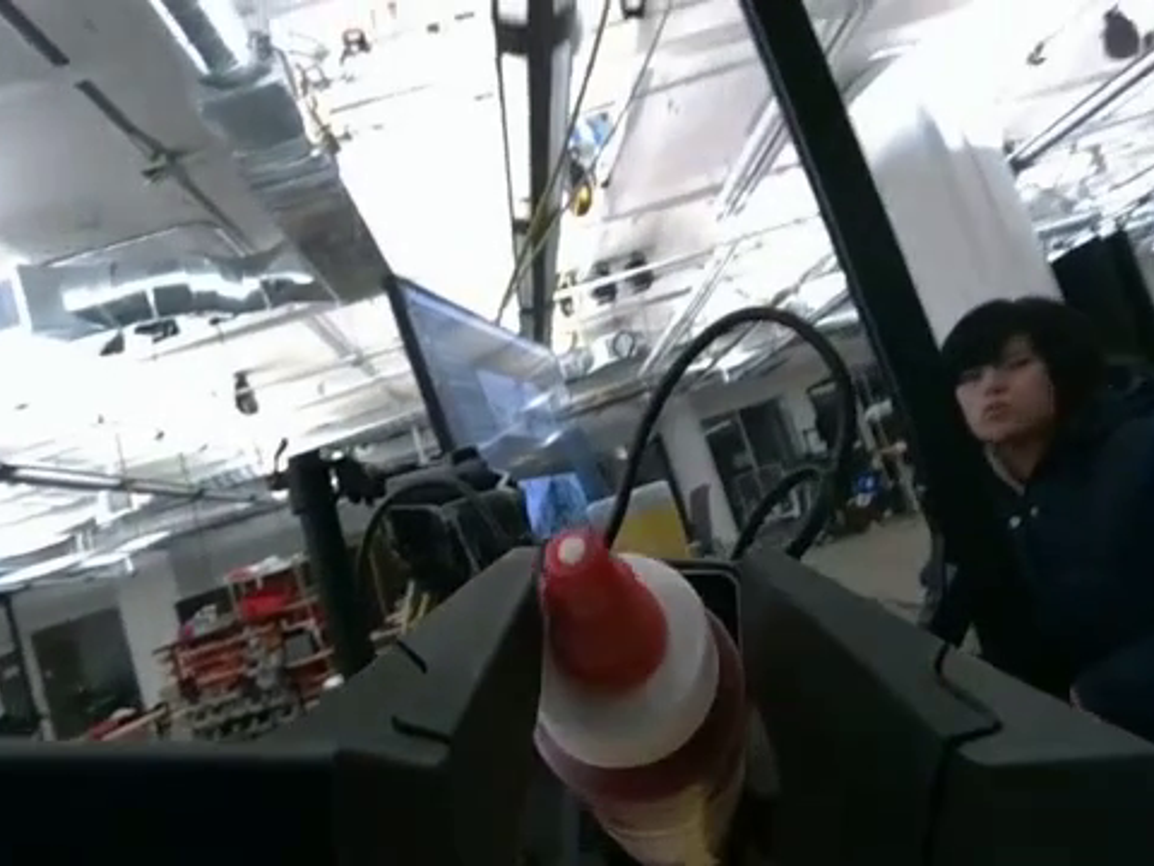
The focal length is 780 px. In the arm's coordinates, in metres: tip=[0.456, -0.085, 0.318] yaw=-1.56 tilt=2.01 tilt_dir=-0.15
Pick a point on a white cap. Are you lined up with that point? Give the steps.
White cap: at (683, 665)
Spot straight below the gripper: (697, 721)
Error right in the picture ≈ 0.000 m
Error up in the picture ≈ -0.009 m, ignoring height (the point only appears above the landing spot because of the viewpoint)
Picture right, in the arm's axes = (cos(yaw), sin(yaw)) = (cos(-1.56), sin(-1.56)) = (0.011, -1.000)
Picture up, in the arm's axes = (-sin(yaw), cos(yaw)) = (1.000, 0.011)
Move = error right × picture right + error up × picture up = 0.000 × (0.011, -1.000) + (-0.009) × (1.000, 0.011) = (-0.009, 0.000) m
New position = tip + move = (0.456, -0.085) + (-0.009, 0.000) = (0.447, -0.085) m
Length of the move = √((-0.009)² + 0.000²) = 0.009 m
Lined up (within 0.02 m)? 0.009 < 0.02, so yes
